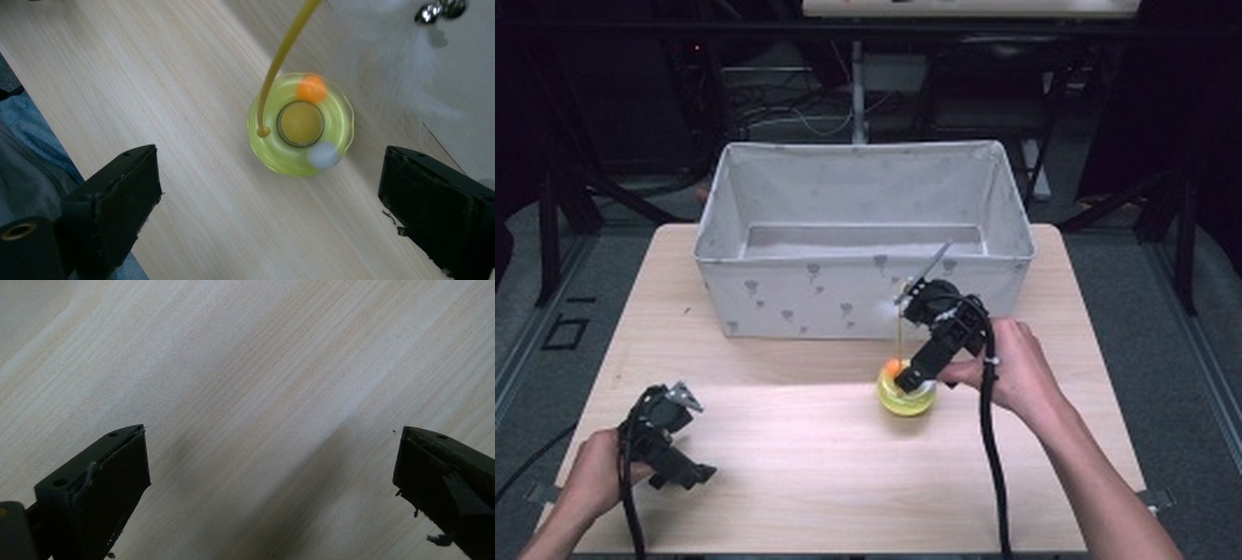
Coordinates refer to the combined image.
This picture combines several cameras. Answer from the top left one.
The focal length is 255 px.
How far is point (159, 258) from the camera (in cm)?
26.3
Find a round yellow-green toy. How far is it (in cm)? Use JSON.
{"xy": [300, 124], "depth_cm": 20.1}
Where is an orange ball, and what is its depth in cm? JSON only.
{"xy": [312, 89], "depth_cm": 19.9}
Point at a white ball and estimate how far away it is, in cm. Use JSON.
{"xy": [323, 155], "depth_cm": 19.8}
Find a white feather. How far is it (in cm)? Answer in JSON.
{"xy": [403, 75], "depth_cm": 24.5}
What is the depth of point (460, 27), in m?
0.24
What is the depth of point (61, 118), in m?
0.28
